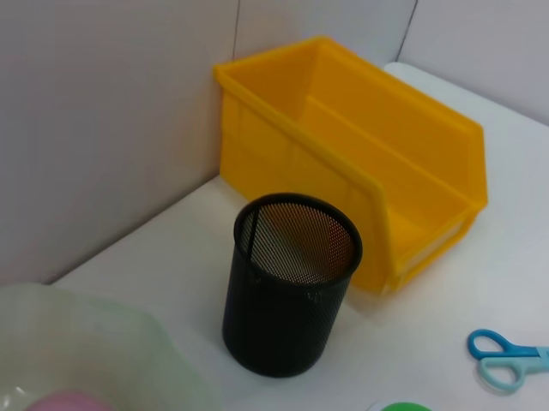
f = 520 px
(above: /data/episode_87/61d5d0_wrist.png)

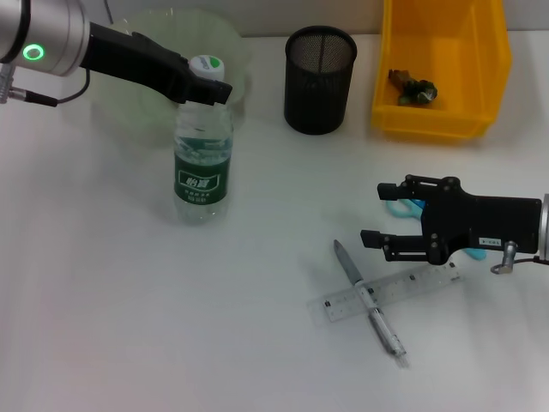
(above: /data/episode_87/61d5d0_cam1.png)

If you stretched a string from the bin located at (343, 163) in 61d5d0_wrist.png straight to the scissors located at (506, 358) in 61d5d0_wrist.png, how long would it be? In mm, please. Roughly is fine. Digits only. 200
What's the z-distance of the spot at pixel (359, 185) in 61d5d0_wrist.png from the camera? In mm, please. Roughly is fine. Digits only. 372
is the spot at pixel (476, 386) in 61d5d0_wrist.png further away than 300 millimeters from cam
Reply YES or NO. YES
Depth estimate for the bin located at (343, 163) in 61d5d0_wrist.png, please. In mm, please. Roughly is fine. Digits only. 375
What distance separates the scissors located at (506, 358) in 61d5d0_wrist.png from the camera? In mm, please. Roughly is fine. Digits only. 408
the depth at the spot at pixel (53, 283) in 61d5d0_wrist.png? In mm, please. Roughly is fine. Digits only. 403
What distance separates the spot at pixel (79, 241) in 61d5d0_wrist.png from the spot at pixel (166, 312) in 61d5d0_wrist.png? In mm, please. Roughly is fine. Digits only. 90
